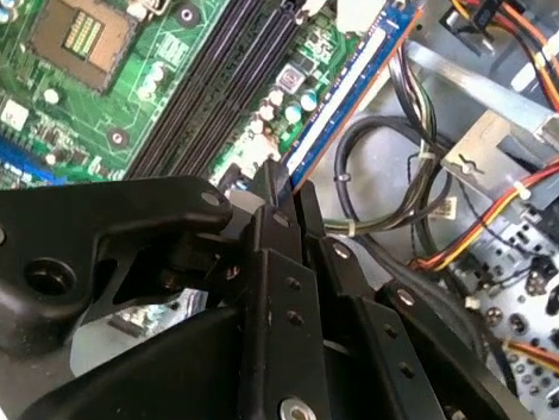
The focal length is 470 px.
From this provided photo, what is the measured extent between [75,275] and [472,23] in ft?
0.662

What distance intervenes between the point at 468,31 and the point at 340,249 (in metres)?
0.142

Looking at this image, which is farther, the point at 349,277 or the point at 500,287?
the point at 500,287

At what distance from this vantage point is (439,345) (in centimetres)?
10.2

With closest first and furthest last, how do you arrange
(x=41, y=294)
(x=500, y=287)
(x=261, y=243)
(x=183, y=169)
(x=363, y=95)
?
(x=41, y=294)
(x=261, y=243)
(x=363, y=95)
(x=183, y=169)
(x=500, y=287)

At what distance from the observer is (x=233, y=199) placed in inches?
5.02

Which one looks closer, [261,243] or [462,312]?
[261,243]

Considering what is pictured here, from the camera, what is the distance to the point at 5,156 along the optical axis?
0.251m

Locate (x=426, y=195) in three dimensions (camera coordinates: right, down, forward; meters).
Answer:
(0.076, -0.007, 0.246)

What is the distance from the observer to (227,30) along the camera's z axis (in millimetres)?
223

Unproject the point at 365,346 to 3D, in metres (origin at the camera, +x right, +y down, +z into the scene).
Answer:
(0.016, 0.025, 0.088)

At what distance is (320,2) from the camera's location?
209 mm

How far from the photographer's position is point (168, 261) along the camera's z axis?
104 millimetres

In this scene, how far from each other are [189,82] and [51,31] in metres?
0.071

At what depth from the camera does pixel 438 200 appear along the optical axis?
234 mm

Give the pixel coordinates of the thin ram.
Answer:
(345, 91)

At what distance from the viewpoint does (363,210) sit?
29.2 cm

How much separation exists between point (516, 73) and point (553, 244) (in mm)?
96
